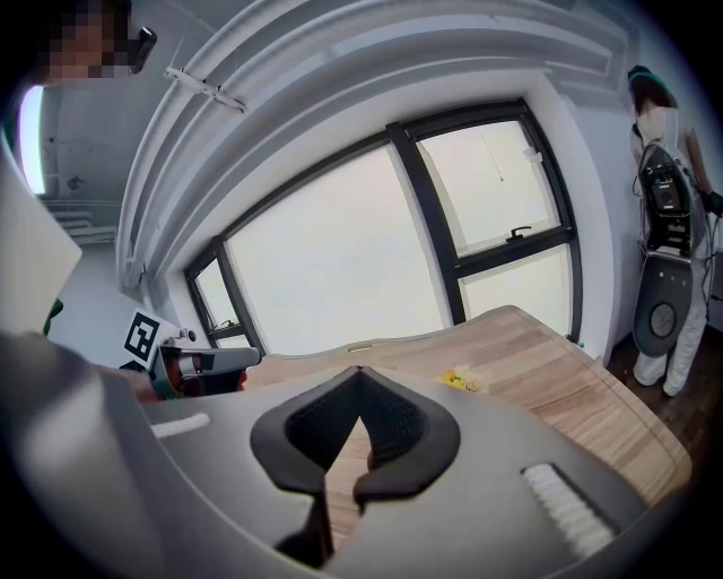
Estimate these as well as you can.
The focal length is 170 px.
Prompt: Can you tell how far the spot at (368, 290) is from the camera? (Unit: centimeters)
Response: 108.4

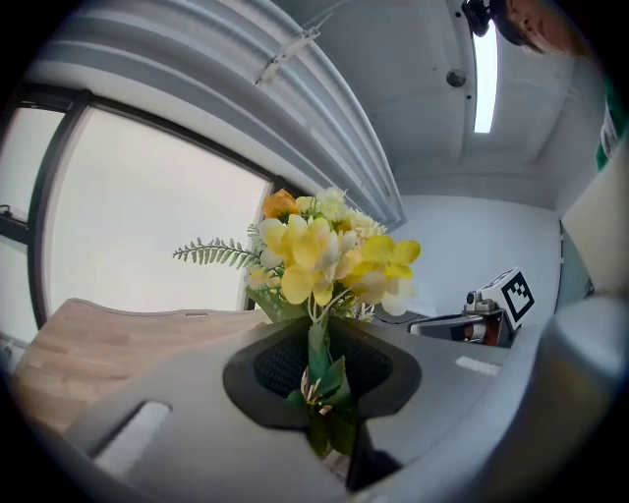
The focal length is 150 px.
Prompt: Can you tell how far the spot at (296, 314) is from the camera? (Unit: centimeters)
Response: 10.4

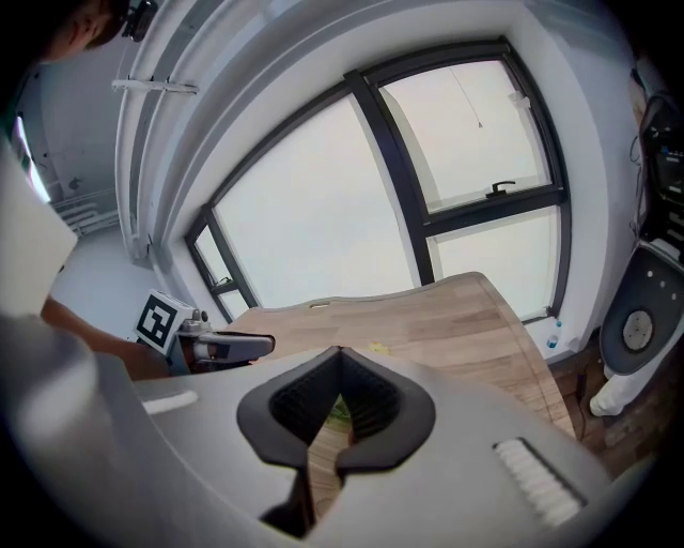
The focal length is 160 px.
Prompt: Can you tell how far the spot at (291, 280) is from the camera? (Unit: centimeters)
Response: 132.4

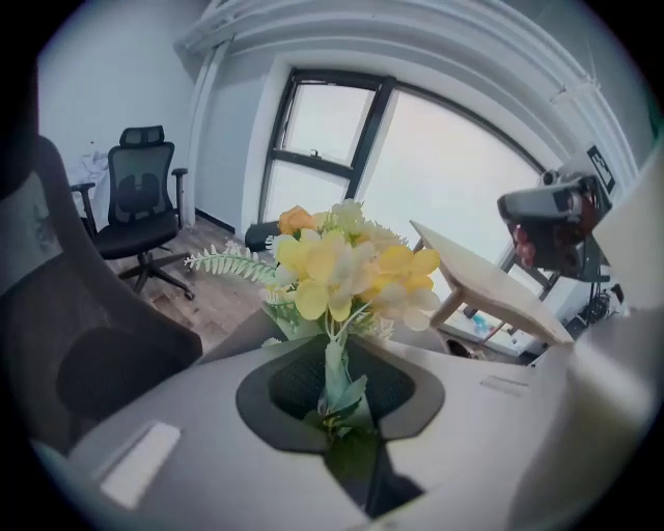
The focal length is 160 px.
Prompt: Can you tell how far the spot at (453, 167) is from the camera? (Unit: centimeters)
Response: 98.5

